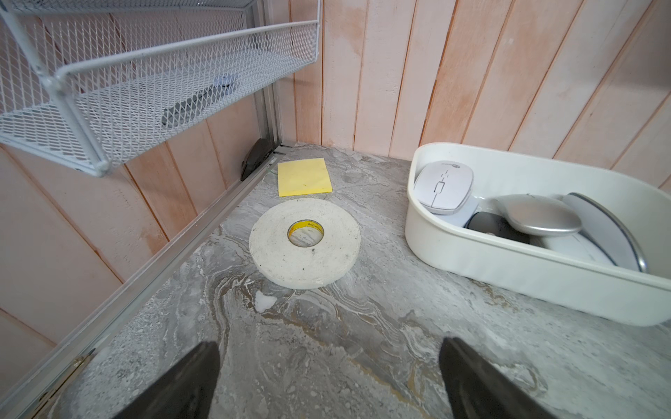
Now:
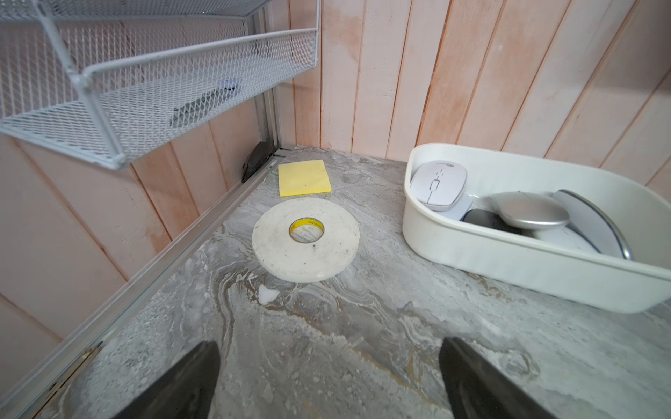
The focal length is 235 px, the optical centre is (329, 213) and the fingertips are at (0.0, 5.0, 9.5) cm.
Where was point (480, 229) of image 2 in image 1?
[486, 237]
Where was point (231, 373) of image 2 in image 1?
[225, 386]
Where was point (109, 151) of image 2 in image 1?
[90, 158]
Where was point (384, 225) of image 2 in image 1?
[386, 228]
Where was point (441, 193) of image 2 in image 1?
[446, 196]
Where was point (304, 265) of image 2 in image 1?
[303, 271]
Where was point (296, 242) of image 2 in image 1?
[295, 246]
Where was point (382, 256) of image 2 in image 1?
[384, 261]
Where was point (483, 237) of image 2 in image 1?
[488, 245]
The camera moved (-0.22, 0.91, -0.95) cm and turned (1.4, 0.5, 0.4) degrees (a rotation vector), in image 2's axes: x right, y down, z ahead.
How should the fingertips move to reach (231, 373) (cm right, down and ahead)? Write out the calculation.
Match in image 1: (225, 386)
Lens distortion: small
With the camera's turn undone = (225, 386) rotated by (-1.4, -0.5, -0.4) degrees = (222, 396)
Disparity in y = 396 - 373 = 23 px
Pixels from centre = 396 - 213 = 183 px
Depth = (focal length × move down - pixels from centre × move ahead) / disparity = (235 × 0.91 - 183 × (-0.95)) / 23 = (213.85 - (-173.85)) / 23 = 387.7 / 23 = 16.9 cm
Right of the camera ≈ -7.1 cm
Down from the camera ≈ 10.7 cm
Offset = (right, down, depth) - fingertips = (-7.1, 10.7, 16.9) - (0.0, 5.0, 9.5) = (-7.1, 5.7, 7.4) cm
Between the fingers? no
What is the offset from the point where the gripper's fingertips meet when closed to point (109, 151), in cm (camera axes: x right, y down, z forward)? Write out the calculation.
Match in image 1: (90, 158)
Lens distortion: small
With the camera's turn undone = (90, 158) rotated by (-1.4, -0.5, -0.4) degrees = (87, 165)
Disparity in x = 87 - 109 = -22 px
Pixels from centre = 87 - 329 = -242 px
Depth = (focal length × move right - pixels from centre × move ahead) / disparity = (235 × (-0.22) - (-242) × (-0.95)) / (-22) = (-51.7 - 229.9) / (-22) = -281.6 / (-22) = 12.8 cm
Right of the camera ≈ -12.0 cm
Down from the camera ≈ -3.2 cm
Offset = (right, down, depth) - fingertips = (-12.0, -3.2, 12.8) - (0.0, 5.0, 9.5) = (-12.0, -8.2, 3.3) cm
Between the fingers? no
